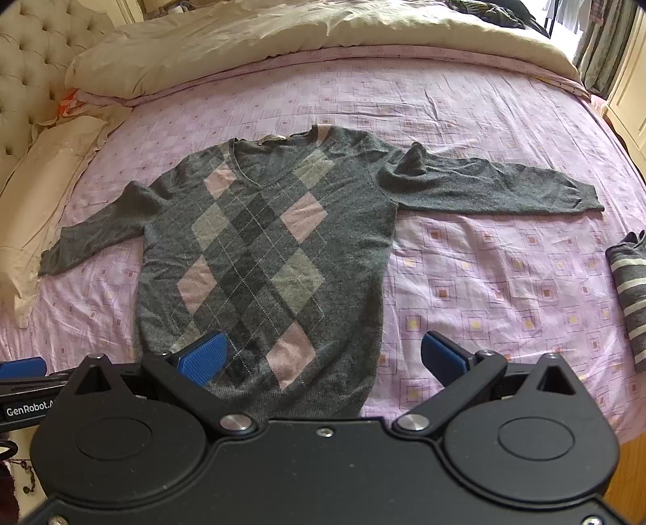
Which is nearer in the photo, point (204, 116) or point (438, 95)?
point (438, 95)

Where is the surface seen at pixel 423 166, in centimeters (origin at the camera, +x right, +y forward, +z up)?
(15.5, 44.7, 15.6)

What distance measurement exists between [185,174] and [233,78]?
15.78 inches

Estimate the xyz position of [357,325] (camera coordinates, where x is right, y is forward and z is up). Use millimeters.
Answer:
(37, 354, -72)

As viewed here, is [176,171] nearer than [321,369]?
No

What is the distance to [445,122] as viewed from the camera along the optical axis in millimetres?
506

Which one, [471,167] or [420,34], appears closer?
[471,167]

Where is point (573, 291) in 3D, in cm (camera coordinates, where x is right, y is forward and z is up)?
(35.9, 32.8, -4.0)

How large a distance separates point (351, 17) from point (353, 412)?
2.929 feet

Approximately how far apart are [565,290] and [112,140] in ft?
3.644

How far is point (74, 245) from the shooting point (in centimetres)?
48.4

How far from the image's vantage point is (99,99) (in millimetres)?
682

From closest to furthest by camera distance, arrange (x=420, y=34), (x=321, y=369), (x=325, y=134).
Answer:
(x=321, y=369) → (x=325, y=134) → (x=420, y=34)

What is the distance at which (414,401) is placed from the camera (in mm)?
316

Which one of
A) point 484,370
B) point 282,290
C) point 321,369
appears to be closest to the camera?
point 484,370

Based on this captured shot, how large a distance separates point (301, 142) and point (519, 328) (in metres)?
0.462

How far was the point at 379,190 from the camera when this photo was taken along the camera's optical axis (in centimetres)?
44.0

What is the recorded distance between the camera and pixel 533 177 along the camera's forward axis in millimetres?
426

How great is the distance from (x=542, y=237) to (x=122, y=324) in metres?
0.671

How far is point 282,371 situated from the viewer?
34.4 centimetres

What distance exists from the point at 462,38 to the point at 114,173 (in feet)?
3.195

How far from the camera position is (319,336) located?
35.9 centimetres

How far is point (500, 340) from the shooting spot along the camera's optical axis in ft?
1.057
